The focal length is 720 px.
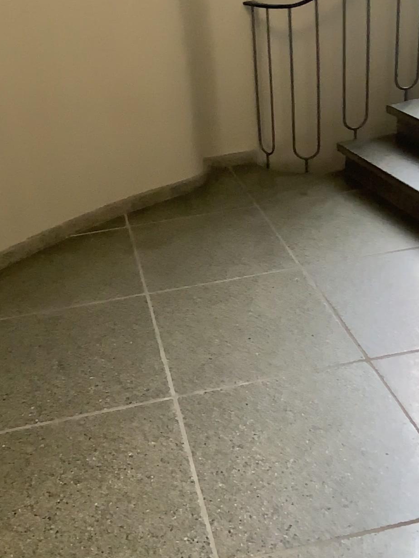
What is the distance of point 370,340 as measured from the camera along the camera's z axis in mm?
2584

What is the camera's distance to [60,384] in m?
2.50

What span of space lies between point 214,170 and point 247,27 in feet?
2.70

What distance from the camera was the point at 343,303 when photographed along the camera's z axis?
2.82m

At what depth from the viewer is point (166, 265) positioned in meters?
3.24

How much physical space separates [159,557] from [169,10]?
270cm

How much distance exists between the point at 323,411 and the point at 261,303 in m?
0.70

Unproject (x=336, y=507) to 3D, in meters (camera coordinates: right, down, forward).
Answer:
(0.33, 0.60, 1.92)

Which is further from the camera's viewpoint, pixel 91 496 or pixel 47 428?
pixel 47 428

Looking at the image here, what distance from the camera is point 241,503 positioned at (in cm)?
196

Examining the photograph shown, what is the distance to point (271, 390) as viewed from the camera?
7.81ft

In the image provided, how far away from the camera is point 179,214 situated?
374 centimetres

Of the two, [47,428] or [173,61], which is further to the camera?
[173,61]

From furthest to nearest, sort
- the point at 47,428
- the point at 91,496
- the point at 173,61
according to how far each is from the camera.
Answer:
1. the point at 173,61
2. the point at 47,428
3. the point at 91,496

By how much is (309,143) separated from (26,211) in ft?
5.91

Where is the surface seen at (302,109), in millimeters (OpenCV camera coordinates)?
(552, -1008, 4260)

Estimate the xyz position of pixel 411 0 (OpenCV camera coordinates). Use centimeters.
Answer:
(117, -162, 416)

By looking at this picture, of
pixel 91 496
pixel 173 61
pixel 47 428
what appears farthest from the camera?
pixel 173 61

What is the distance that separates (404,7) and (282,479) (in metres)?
3.16

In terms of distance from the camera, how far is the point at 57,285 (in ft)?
10.3

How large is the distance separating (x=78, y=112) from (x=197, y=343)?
144 centimetres

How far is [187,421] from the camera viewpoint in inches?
89.8
